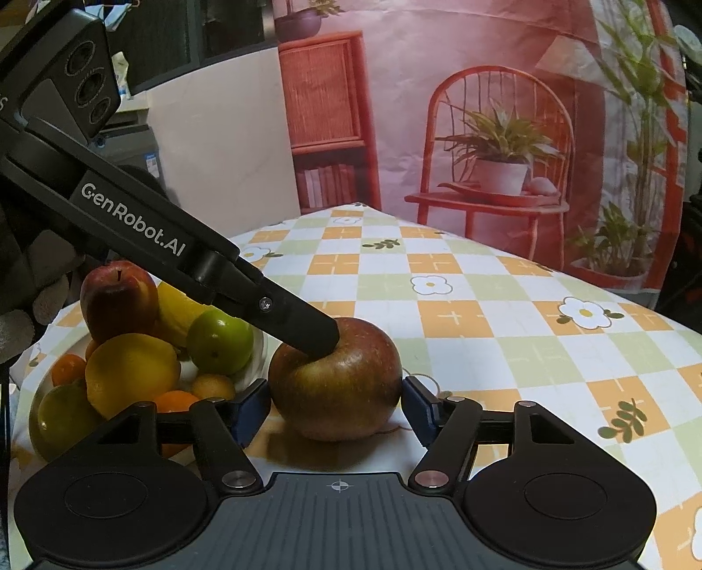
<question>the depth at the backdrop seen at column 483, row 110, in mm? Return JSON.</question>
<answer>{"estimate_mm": 620}</answer>
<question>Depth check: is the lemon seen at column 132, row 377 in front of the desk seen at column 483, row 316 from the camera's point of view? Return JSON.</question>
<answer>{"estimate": true}</answer>
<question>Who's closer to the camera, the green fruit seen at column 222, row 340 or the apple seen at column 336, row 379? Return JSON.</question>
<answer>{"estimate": "apple"}</answer>
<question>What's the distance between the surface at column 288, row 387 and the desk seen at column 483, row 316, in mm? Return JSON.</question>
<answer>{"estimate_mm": 192}</answer>
